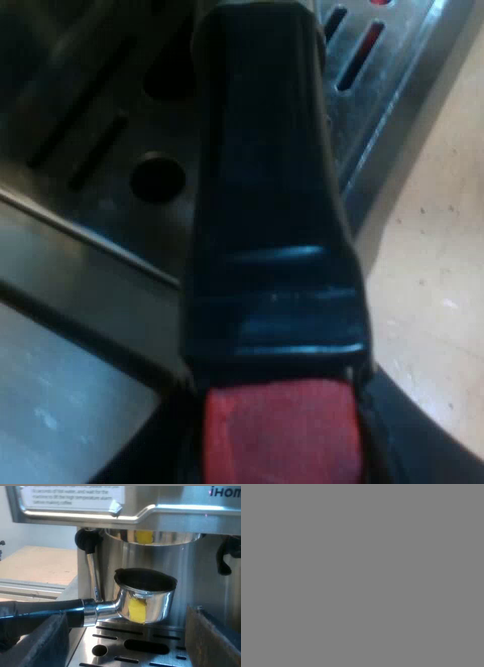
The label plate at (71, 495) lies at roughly 5.9 inches from the camera.
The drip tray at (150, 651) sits 11.2 inches from the camera.
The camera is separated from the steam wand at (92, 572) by 11.7 inches.
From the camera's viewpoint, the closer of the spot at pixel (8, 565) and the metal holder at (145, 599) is the metal holder at (145, 599).
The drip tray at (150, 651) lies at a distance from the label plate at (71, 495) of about 8.2 inches.
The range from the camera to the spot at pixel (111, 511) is 5.9 inches.
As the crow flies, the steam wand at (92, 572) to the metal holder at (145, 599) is 4.3 inches.
